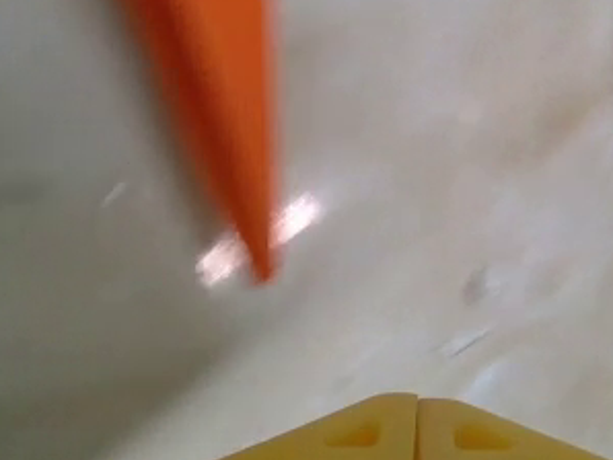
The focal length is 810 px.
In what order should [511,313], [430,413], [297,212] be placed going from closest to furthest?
[430,413] → [297,212] → [511,313]

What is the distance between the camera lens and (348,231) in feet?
0.383

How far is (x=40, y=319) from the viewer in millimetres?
96

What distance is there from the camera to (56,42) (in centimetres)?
8.9

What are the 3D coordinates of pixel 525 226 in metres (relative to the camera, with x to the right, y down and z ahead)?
(0.038, 0.000, 0.138)

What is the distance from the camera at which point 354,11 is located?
0.109 meters

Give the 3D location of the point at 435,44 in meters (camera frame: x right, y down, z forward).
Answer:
(0.019, -0.028, 0.118)

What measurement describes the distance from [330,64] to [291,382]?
45mm

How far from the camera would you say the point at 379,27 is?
112 millimetres

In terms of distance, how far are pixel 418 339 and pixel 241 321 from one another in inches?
1.30

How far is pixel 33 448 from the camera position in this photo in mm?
99

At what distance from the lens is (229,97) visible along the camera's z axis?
0.096 metres

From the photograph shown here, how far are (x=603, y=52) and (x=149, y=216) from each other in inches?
3.48

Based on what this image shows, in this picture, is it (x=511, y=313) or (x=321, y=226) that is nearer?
(x=321, y=226)

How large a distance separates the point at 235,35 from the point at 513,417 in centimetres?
9.0

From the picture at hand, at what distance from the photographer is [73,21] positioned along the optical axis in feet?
0.292

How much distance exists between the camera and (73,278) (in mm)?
96

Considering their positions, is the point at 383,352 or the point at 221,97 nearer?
the point at 221,97

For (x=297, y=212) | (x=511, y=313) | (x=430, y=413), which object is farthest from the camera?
(x=511, y=313)

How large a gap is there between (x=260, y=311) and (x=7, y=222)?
3.5 cm

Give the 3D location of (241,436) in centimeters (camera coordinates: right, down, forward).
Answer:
(-0.8, 2.8, 11.5)

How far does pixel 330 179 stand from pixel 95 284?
1.33 inches

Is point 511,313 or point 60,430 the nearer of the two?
point 60,430
